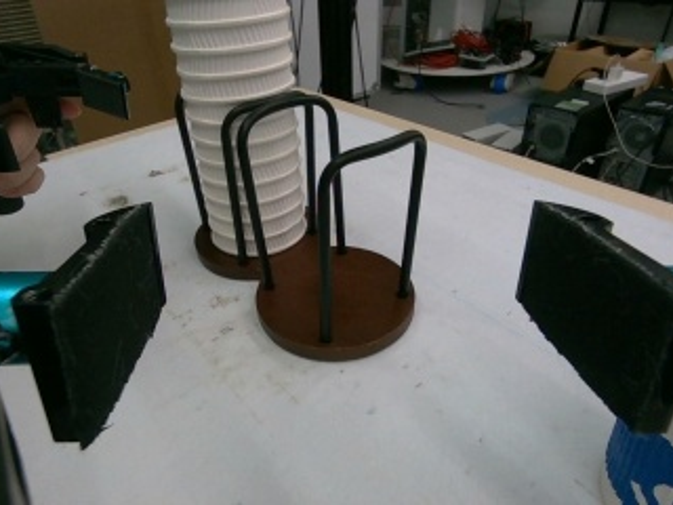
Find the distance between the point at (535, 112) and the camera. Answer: 1.55m.
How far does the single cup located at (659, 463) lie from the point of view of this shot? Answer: 0.17m.
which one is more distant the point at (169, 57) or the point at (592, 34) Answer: The point at (592, 34).
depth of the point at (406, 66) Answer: 2.89m.
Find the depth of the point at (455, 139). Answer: 0.55m.
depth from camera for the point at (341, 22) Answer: 1.40m.
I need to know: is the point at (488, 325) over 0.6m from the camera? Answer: No.
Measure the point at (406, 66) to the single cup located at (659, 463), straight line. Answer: 3.00m.
